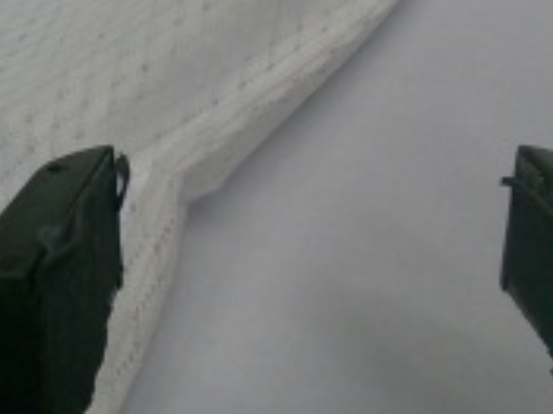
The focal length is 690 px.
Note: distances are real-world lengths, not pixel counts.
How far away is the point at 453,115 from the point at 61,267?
0.414 feet

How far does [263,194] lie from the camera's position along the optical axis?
17.1cm

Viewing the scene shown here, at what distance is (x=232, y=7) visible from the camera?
0.618ft

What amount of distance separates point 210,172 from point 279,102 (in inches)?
1.01

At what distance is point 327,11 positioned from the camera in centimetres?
18.8

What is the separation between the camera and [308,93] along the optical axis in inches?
7.07

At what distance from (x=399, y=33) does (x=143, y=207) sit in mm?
85

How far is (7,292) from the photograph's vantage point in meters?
0.069

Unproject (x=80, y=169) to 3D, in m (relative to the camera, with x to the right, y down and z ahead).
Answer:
(-0.027, -0.005, 0.093)

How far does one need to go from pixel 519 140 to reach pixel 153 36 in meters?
0.101

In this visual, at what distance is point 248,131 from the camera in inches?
6.83

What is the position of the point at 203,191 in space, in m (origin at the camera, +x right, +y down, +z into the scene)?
(-0.018, -0.004, 0.170)

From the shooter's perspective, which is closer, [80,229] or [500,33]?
[80,229]

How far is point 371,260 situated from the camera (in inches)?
6.37

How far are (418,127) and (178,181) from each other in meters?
0.062

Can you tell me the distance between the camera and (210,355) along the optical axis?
15.4 cm

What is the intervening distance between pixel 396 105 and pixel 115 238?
0.339 feet

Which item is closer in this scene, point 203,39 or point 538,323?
point 538,323

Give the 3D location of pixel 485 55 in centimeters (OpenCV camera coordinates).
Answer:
(5.6, -4.1, 18.4)

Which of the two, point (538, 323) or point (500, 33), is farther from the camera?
point (500, 33)

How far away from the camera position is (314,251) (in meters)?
0.164
